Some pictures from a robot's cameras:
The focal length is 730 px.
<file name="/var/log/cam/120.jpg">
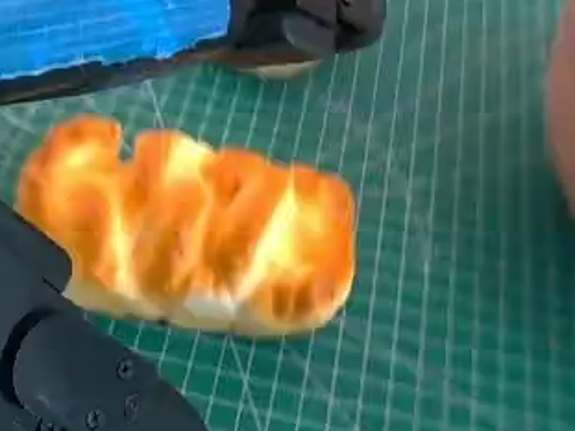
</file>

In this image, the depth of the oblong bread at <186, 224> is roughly 0.205 m.
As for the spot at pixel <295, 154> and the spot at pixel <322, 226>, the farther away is the spot at pixel <295, 154>.
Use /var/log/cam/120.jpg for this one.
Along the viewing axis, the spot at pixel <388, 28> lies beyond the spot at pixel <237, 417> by 0.101 m.
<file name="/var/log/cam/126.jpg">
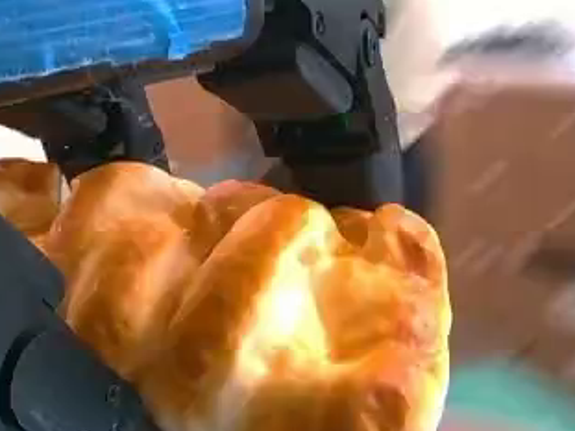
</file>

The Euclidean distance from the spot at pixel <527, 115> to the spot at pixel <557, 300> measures 0.570 m.
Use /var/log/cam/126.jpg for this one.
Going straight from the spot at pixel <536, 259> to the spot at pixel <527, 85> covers 0.538 m.
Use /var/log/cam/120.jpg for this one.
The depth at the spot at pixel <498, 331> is 0.262 m.
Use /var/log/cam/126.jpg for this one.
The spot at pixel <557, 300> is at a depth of 2.265 m.
